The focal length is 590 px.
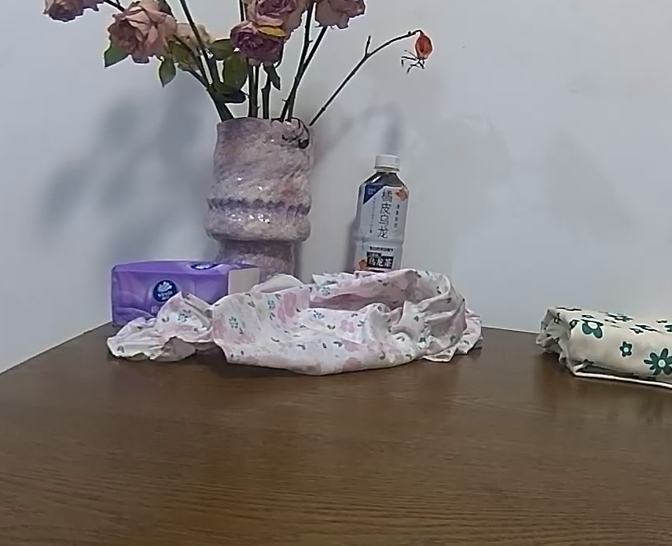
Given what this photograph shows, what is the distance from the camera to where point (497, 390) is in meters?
0.467

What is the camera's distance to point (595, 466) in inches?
12.48

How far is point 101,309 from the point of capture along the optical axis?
86.2cm

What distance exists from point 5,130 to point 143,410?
0.746 metres

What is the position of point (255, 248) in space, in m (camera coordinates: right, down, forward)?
(-0.097, -0.031, 0.706)

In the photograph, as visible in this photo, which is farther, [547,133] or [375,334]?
[547,133]

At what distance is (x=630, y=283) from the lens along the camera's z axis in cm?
75.8

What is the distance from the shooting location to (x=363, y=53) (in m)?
0.785

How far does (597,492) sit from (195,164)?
704 mm

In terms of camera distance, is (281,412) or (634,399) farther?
(634,399)

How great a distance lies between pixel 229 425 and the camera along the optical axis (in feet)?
1.151

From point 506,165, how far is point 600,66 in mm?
210

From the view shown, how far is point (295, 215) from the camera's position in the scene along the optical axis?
71.5cm

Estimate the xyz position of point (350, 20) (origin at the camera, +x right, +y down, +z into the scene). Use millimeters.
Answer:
(10, -364, 782)

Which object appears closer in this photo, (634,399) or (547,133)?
(634,399)

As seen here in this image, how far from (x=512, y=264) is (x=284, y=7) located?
1.479 ft

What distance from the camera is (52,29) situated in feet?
2.757

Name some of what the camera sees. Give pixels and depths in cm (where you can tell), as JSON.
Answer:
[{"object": "bare desk", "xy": [420, 466], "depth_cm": 30.4}, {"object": "crumpled pink floral garment", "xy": [309, 326]}, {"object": "tea bottle", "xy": [381, 224], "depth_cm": 72.3}, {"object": "vase", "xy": [260, 203], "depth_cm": 68.8}, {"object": "purple tissue pack", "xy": [167, 290], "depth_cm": 57.8}]
